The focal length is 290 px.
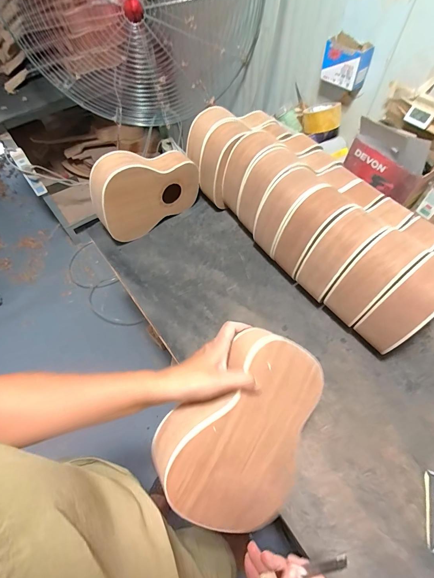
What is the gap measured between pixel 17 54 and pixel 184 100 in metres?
0.70

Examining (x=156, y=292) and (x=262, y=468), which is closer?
(x=262, y=468)

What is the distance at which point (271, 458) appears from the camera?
0.42 meters

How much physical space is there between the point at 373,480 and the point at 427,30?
894mm

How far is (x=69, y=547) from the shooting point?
0.620 ft

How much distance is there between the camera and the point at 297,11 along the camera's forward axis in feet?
2.67

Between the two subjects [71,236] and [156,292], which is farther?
[71,236]

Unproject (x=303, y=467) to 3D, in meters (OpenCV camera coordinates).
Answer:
(0.150, 0.309, 0.520)

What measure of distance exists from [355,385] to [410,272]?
24.3cm

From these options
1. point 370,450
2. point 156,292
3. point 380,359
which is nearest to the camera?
point 370,450

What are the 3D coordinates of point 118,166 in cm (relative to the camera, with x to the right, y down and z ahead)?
(-21.3, -26.5, 61.9)

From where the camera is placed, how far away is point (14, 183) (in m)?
2.06

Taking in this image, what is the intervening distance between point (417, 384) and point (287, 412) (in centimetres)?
32.7

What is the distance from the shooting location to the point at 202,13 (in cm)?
87.6

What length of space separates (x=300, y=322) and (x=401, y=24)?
2.305 feet

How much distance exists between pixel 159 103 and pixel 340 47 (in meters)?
0.64

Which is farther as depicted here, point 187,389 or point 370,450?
point 370,450

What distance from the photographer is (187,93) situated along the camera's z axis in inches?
44.55

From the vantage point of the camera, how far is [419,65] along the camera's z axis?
649mm

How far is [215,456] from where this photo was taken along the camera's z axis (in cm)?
38.7

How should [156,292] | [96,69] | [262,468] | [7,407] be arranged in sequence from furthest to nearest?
1. [96,69]
2. [156,292]
3. [262,468]
4. [7,407]

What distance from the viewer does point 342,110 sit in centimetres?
84.9

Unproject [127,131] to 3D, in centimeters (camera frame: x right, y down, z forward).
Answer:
(-53.2, -93.2, 169.5)
